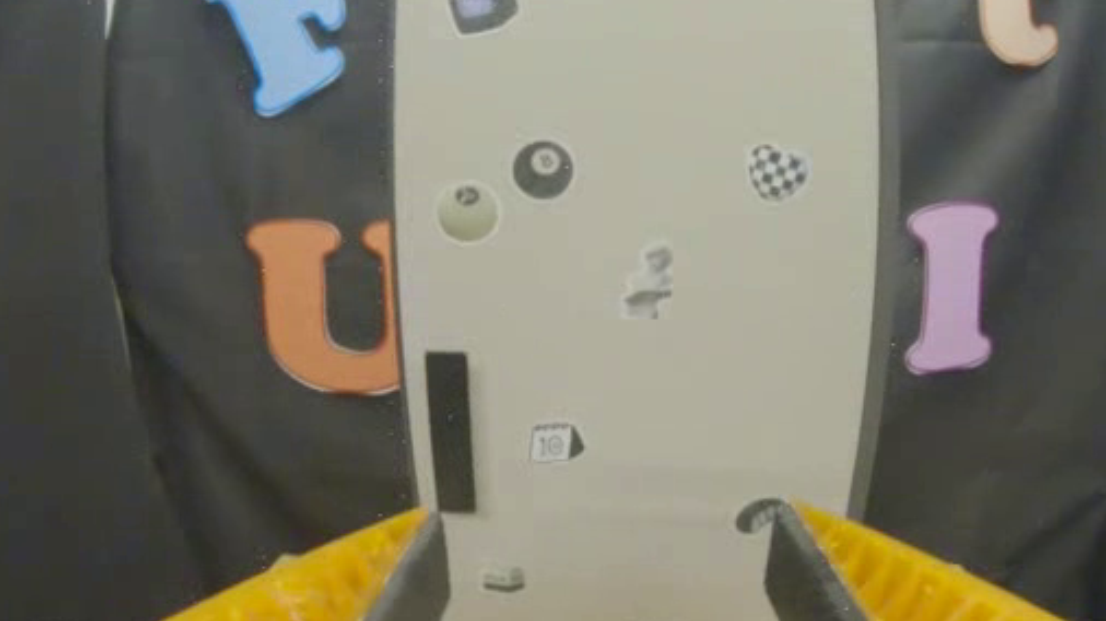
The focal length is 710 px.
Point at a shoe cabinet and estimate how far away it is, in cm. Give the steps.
Location: (641, 322)
Edge pixels: (396, 308), (877, 308)
Span in pixels = 877 - 396 = 481 px
Actual span ≈ 36.2 cm
Depth = focal length * actual span / span in pixels = 710 * 36.2 / 481 = 53.4 cm
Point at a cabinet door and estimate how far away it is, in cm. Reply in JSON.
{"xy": [676, 79], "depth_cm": 48.0}
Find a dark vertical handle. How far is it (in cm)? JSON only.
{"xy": [451, 434], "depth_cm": 51.2}
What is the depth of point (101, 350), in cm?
91.2
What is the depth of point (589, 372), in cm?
50.9
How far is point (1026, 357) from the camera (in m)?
1.007
